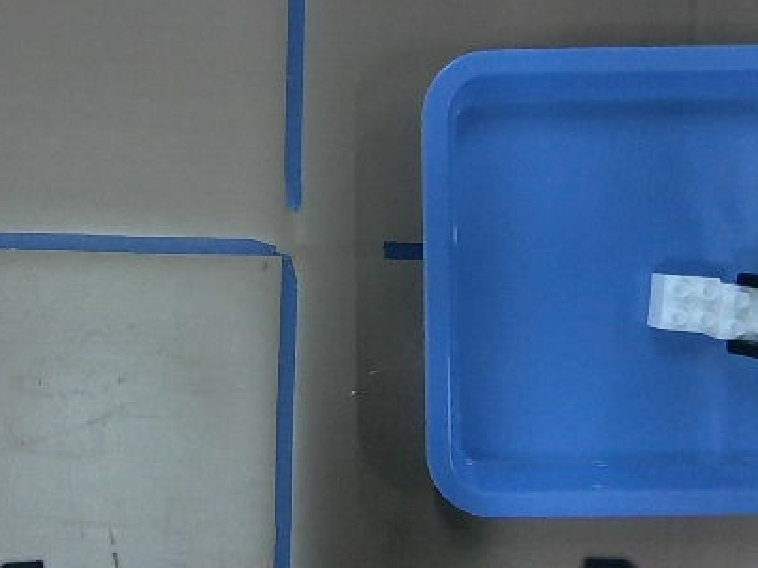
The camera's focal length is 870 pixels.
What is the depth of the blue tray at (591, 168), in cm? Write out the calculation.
Actual size ≈ 26.5 cm
Edges: (635, 49), (639, 514)
Size in the image = √((639 - 635)² + (514 - 49)²) = 465 px
Distance from the camera = focal length × actual size / size in the image = 870 × 26.5 / 465 = 49.6 cm
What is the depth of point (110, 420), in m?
0.54
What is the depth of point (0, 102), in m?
0.54
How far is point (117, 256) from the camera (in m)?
0.54
